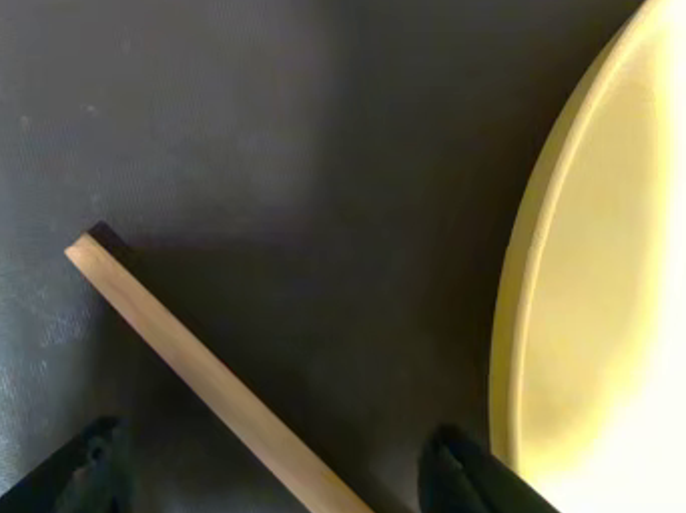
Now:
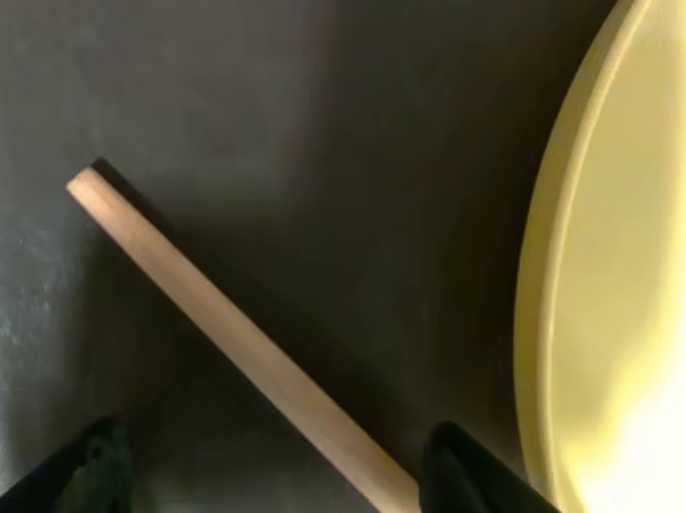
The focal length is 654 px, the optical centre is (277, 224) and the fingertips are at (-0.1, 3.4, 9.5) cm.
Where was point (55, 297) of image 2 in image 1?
[52, 354]
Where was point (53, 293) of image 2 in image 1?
[50, 350]
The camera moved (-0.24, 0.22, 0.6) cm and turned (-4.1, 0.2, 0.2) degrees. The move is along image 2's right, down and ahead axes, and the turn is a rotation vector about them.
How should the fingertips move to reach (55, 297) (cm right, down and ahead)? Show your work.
Match in image 1: (52, 354)
Lens distortion: small
Corrected for the turn = (52, 354) rotated by (4.1, -0.2, -0.2) degrees = (52, 307)
Disparity in y = 307 - 297 = 10 px
Pixels from centre = 307 - 224 = 83 px
Depth = (focal length * move down - pixels from centre * move ahead) / disparity = (654 * 0.22 - 83 * 0.6) / 10 = (143.88 - 49.8) / 10 = 94.08 / 10 = 9.4 cm
Right of the camera = (x - centre x) * depth / focal length = (55 - 277) * 9.4 / 654 = -3.2 cm
Down from the camera = (y - centre y) * depth / focal length = (297 - 224) * 9.4 / 654 = 1.0 cm
From the fingertips = (right, down, depth) - fingertips = (-3.2, 1.0, 9.4) - (-0.1, 3.4, 9.5) = (-3.1, -2.4, -0.1) cm
Between the fingers? no
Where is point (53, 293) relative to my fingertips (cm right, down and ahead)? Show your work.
Match in image 1: (50, 350)
Lens distortion: small
Corrected for the turn = (50, 350) rotated by (4.1, -0.2, -0.2) degrees = (50, 303)
Disparity in y = 303 - 293 = 10 px
Pixels from centre = 303 - 224 = 79 px
Depth = (focal length * move down - pixels from centre * move ahead) / disparity = (654 * 0.22 - 79 * 0.6) / 10 = (143.88 - 47.4) / 10 = 96.48 / 10 = 9.6 cm
Right of the camera = (x - centre x) * depth / focal length = (53 - 277) * 9.6 / 654 = -3.3 cm
Down from the camera = (y - centre y) * depth / focal length = (293 - 224) * 9.6 / 654 = 1.0 cm
From the fingertips = (right, down, depth) - fingertips = (-3.3, 1.0, 9.6) - (-0.1, 3.4, 9.5) = (-3.2, -2.4, 0.1) cm
Between the fingers? no
